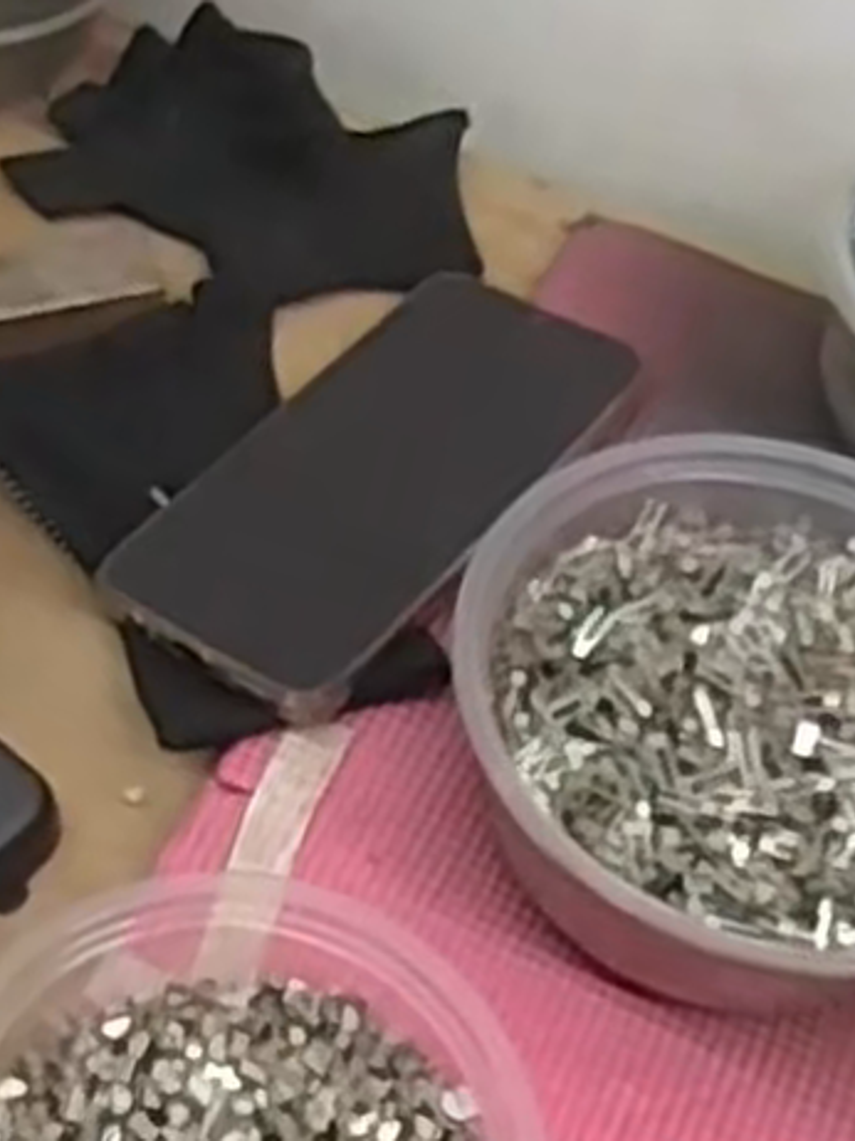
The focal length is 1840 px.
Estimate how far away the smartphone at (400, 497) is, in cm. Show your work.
Opposite edges: (525, 300), (200, 659)
Actual size across the view ≈ 12.7 cm
Size in pixels = √((525 - 200)² + (659 - 300)²) = 484 px
Distance = focal length × actual size / size in pixels = 1840 × 12.7 / 484 = 48.3 cm
